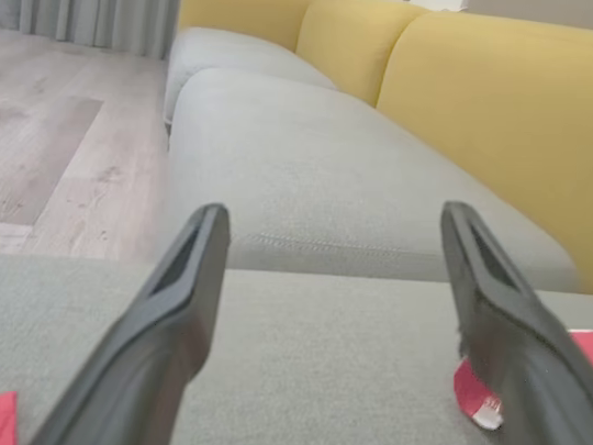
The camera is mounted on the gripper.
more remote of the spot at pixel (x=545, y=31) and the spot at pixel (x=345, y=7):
The spot at pixel (x=345, y=7).
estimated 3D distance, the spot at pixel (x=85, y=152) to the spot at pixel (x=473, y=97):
114.5 centimetres.
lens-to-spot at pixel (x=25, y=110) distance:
187.7 centimetres.
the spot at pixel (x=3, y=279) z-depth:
36.8 centimetres.
